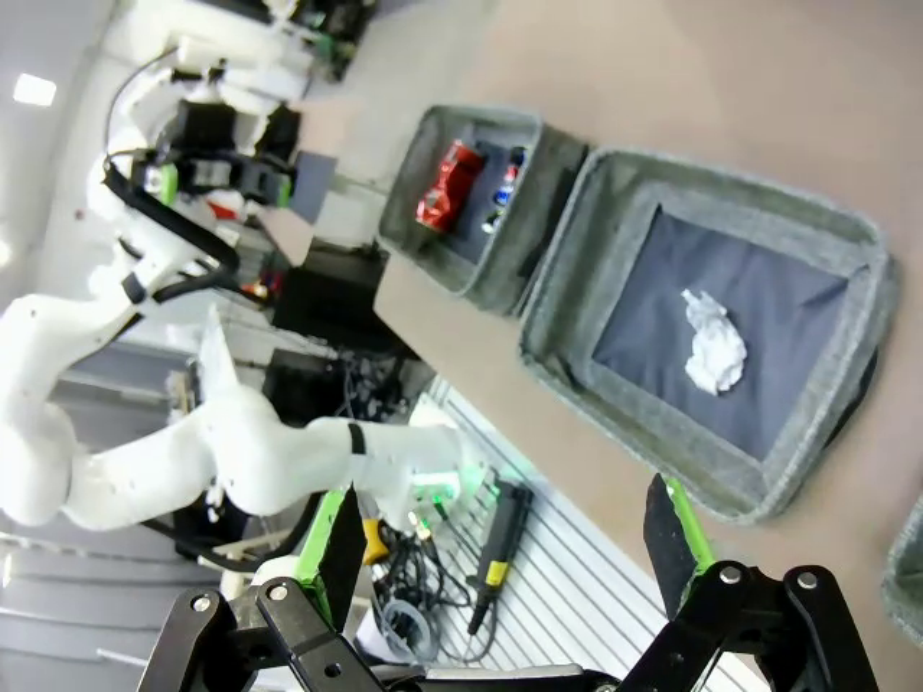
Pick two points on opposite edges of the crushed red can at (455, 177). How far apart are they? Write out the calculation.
Actual span ≈ 12.9 cm
Endpoints: (429, 227), (472, 147)
Span in pixels = √((472 - 429)² + (227 - 147)²) = 91 px
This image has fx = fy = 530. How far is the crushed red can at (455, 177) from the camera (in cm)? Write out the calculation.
Distance from the camera = focal length · actual span / span in pixels = 530 · 12.9 / 91 = 75.1 cm
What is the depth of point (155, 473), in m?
0.620
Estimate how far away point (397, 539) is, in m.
0.967
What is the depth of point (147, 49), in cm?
441.4
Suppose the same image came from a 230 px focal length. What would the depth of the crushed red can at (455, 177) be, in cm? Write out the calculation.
Distance from the camera = focal length · actual span / span in pixels = 230 · 12.9 / 91 = 32.6 cm
